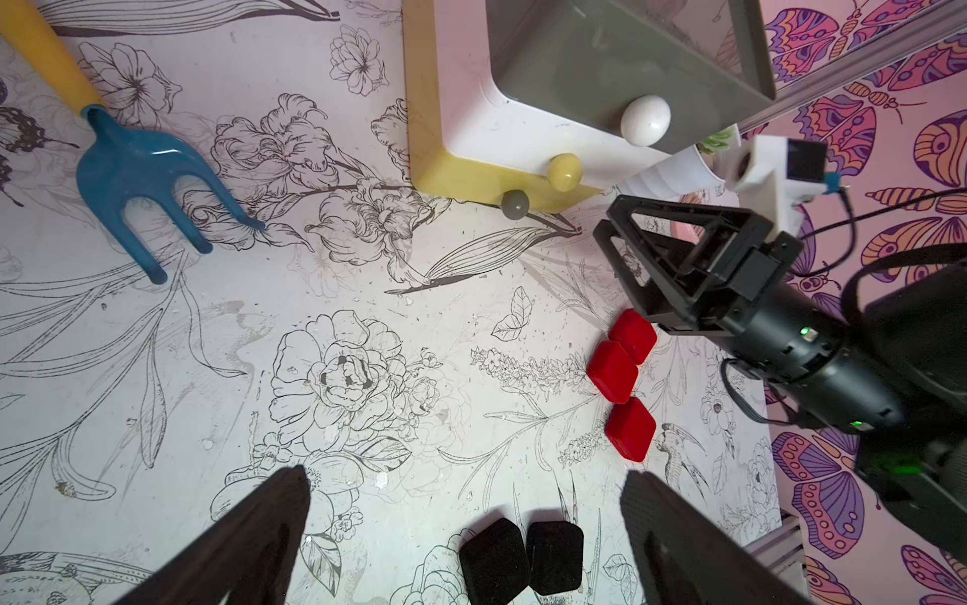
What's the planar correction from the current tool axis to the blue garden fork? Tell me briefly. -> 22cm left and 6cm up.
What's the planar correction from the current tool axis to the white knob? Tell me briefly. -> 12cm right and 9cm up.
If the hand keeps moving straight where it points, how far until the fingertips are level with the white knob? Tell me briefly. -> Close to 18cm.
